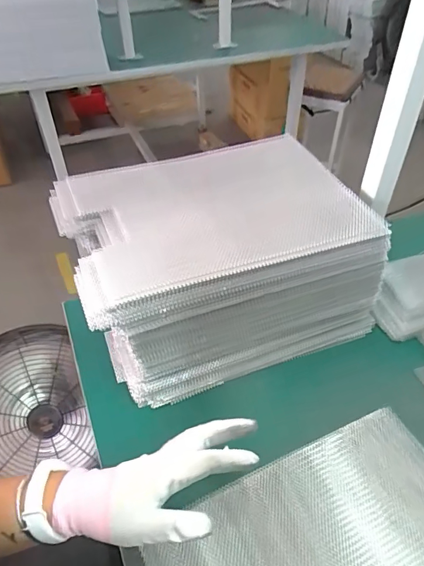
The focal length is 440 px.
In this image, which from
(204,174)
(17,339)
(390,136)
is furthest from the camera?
(17,339)

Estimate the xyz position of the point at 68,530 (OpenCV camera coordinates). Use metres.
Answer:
(-0.121, 0.208, 0.342)

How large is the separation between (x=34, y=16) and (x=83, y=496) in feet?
3.802

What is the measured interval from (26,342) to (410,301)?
85.6 centimetres

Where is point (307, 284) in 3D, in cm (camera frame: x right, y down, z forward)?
(11.1, 0.5, 51.0)

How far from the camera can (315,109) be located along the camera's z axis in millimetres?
1856

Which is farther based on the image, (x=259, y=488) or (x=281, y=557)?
(x=259, y=488)

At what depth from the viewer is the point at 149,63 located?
4.702ft

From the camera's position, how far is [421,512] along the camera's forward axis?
0.421 metres

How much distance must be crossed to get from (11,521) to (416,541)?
384 mm

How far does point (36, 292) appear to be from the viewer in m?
2.040

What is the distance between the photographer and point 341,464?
17.73 inches

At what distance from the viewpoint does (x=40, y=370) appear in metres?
1.036

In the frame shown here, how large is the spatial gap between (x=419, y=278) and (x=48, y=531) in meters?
0.553

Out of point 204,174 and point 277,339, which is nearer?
point 277,339

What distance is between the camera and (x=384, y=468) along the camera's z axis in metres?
0.451

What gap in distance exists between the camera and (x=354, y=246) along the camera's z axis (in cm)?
50.1

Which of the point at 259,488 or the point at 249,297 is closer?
the point at 259,488

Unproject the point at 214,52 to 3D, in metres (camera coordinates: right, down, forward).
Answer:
(0.009, -0.710, 1.517)

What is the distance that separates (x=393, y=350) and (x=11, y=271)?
191.8 cm

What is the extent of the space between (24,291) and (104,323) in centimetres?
177.9

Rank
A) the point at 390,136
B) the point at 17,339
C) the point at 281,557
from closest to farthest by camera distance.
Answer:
the point at 281,557
the point at 390,136
the point at 17,339

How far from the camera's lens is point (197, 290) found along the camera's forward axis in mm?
455
